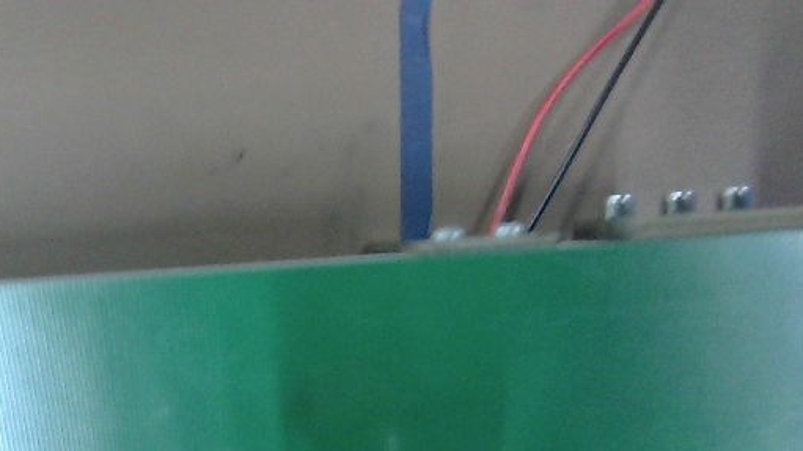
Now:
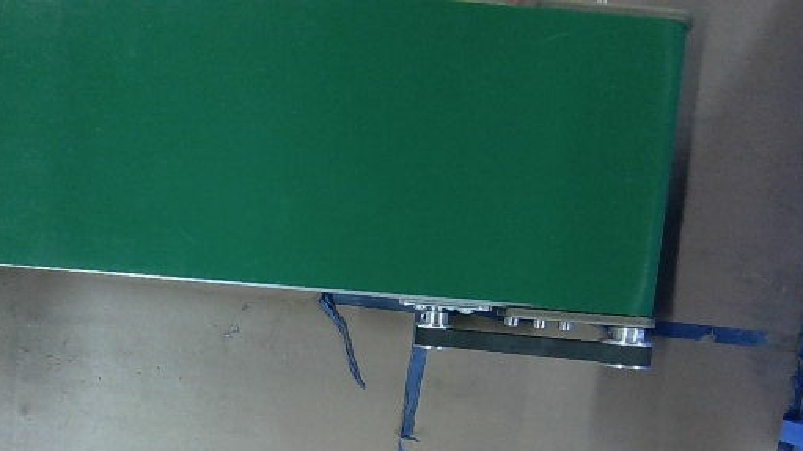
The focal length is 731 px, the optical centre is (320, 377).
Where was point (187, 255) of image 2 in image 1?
out of view
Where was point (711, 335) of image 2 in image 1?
out of view
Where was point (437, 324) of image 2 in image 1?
out of view
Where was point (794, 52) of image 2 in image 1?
out of view
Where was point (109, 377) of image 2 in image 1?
out of view
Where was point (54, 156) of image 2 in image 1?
out of view
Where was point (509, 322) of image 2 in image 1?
out of view
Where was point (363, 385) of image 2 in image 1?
out of view
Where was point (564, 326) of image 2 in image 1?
out of view
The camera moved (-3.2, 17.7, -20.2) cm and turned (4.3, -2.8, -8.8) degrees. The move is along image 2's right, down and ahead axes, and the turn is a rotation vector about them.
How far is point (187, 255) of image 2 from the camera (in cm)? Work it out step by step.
Same point in image 1: out of view, so can't triangulate
Depth ≈ 38.3 cm
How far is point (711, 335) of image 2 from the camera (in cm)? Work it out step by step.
Same point in image 1: out of view, so can't triangulate
Depth ≈ 45.3 cm
